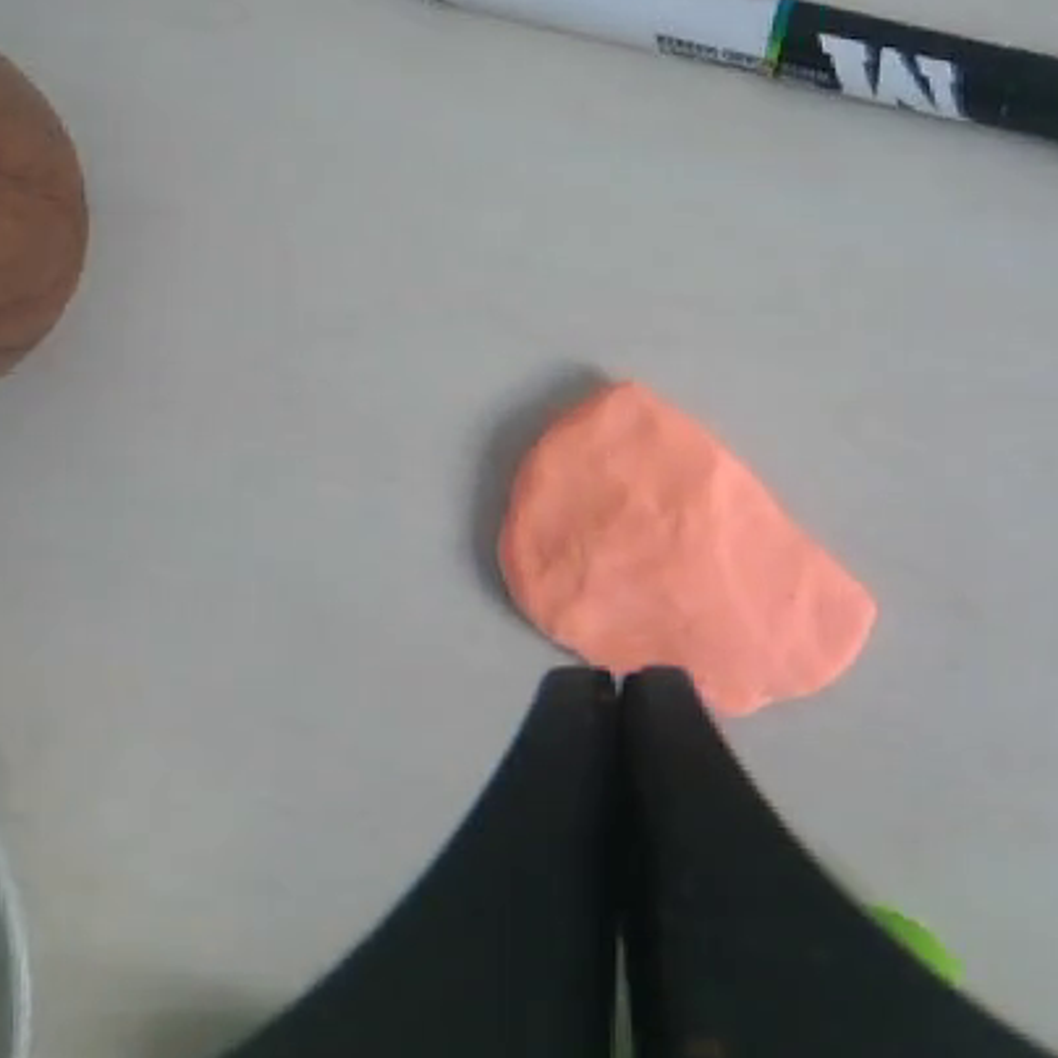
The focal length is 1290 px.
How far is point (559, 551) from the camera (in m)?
0.24
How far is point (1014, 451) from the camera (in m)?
0.25
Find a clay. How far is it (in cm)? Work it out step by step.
Location: (648, 553)
Opposite edges: (536, 442), (792, 698)
Apparent size = sqrt((792 - 536)^2 + (698 - 442)^2) = 362 px
Actual size ≈ 6.8 cm
Distance = focal length * actual size / apparent size = 1290 * 6.8 / 362 = 24.2 cm
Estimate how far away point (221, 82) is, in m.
0.26
